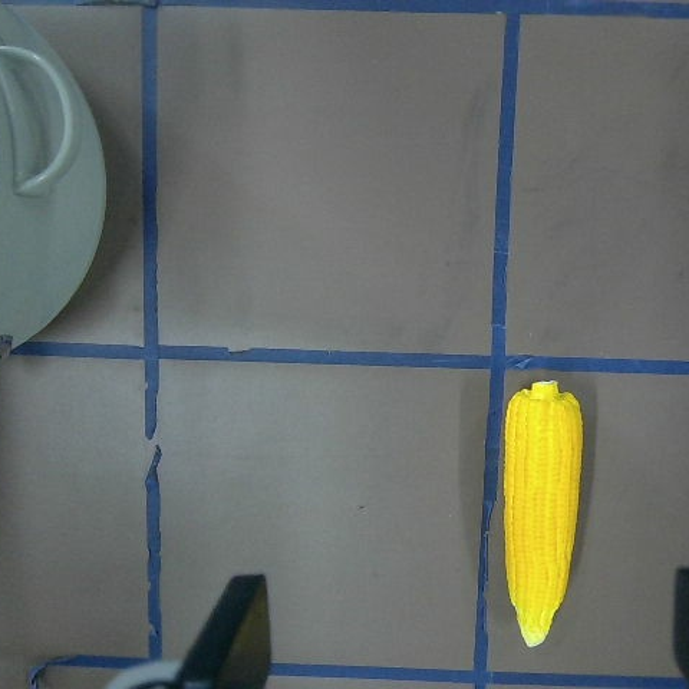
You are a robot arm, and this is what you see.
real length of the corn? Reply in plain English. Probably 18.5 cm.
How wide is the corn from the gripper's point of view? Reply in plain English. I'd say 4.7 cm.
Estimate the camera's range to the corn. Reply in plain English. Somewhere near 42.5 cm.
